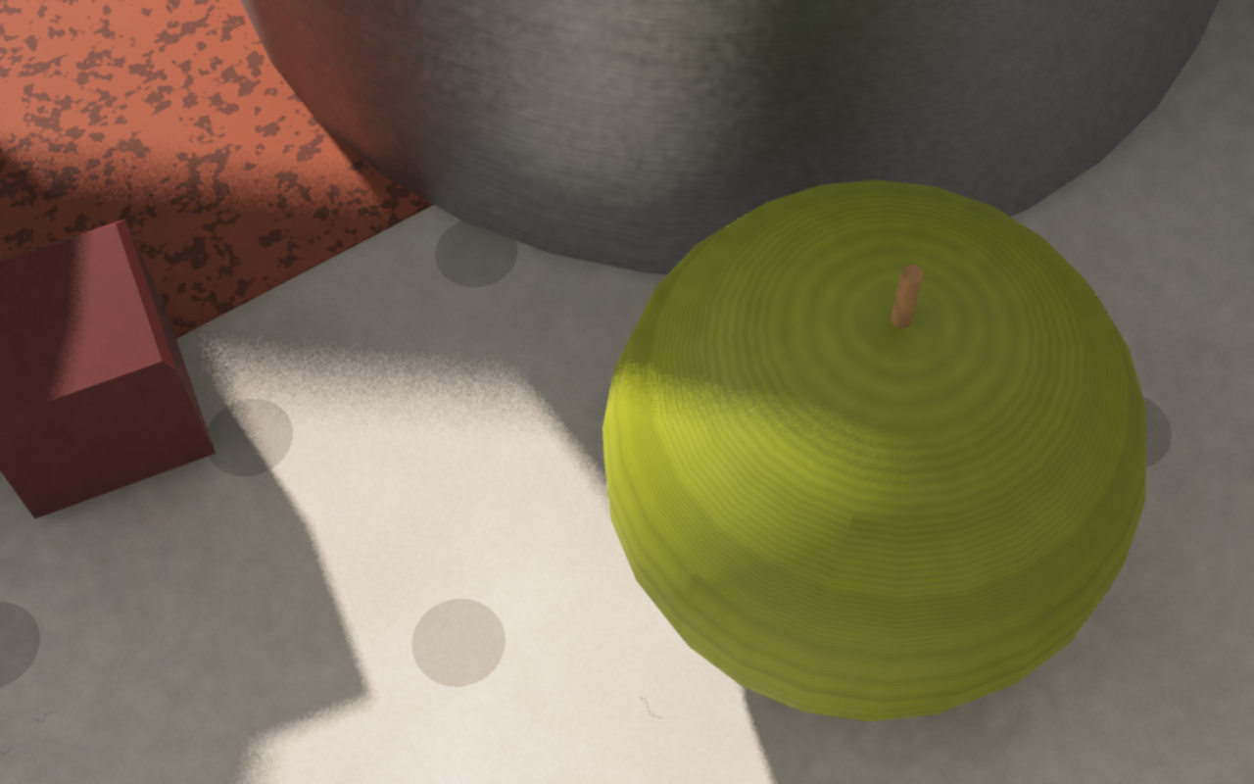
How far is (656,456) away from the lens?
220 mm

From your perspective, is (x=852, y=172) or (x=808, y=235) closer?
(x=808, y=235)

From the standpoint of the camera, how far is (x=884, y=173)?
10.66 inches

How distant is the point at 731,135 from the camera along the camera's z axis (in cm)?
25.8

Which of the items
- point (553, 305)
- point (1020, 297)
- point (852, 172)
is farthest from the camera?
point (553, 305)

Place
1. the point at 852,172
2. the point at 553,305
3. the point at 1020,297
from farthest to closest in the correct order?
the point at 553,305
the point at 852,172
the point at 1020,297

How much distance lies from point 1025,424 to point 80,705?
0.144 m

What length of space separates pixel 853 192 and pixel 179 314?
12.2cm

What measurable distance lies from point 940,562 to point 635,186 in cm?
9.1

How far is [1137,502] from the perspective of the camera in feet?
0.738

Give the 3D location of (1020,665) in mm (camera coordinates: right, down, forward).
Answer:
(50, 35, 222)

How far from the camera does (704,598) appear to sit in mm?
220

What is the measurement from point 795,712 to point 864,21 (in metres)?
0.100

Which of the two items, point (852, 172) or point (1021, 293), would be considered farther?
point (852, 172)

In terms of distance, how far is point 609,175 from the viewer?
27.2 cm

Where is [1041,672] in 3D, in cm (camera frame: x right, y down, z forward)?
(6.2, 4.2, 26.0)

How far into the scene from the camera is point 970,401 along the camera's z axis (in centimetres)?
20.7

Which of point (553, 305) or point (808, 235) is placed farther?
point (553, 305)

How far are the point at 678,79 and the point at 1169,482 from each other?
0.332 feet

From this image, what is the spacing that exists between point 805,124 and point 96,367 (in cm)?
10.9

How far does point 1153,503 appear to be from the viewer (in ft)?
0.897

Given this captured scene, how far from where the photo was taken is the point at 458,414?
282mm

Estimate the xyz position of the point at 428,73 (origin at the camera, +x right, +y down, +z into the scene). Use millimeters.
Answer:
(-30, -48, 266)
